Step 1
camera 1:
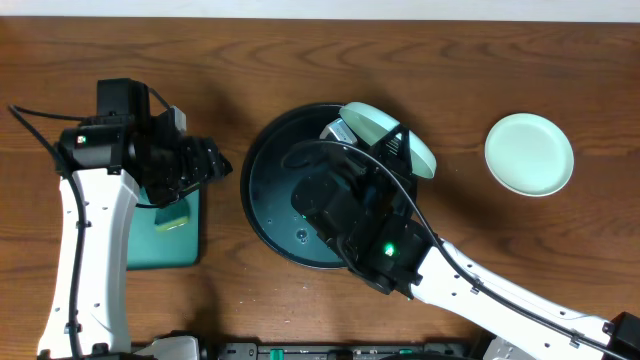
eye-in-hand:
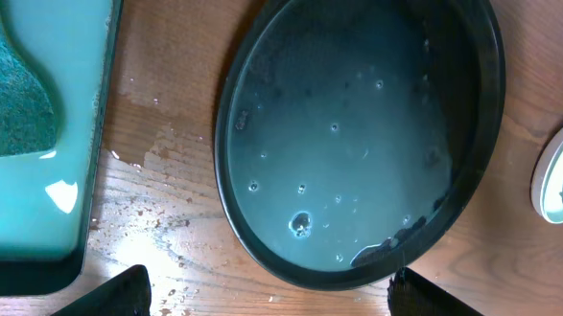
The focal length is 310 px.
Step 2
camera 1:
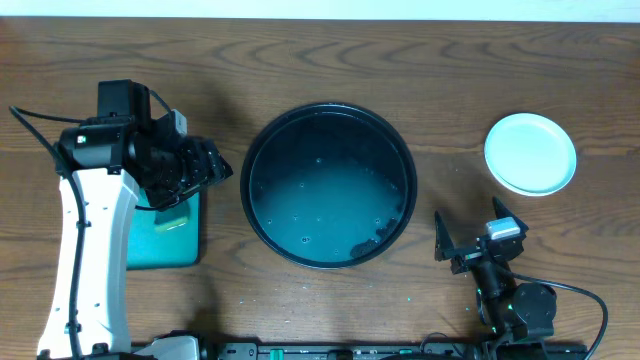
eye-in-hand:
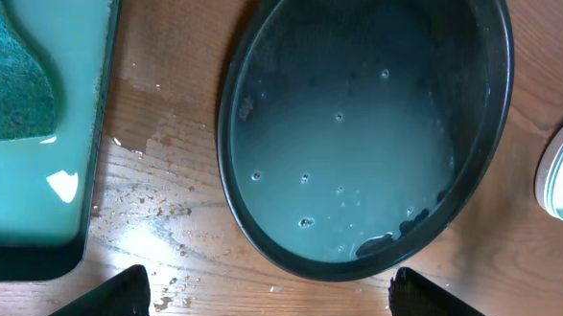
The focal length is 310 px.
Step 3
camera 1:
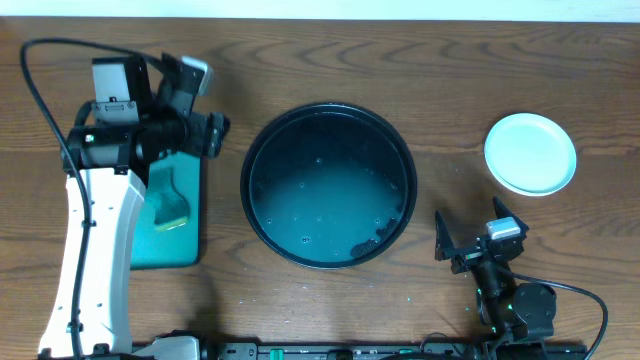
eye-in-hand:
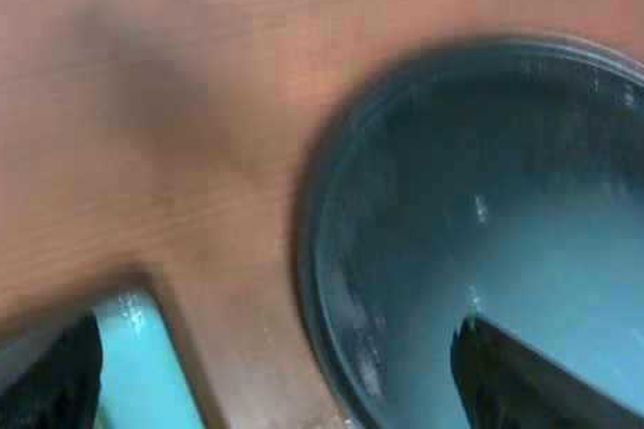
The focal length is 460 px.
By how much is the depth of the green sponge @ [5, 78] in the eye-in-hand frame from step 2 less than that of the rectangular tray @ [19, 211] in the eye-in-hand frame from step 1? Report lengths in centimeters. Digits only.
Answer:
3.9
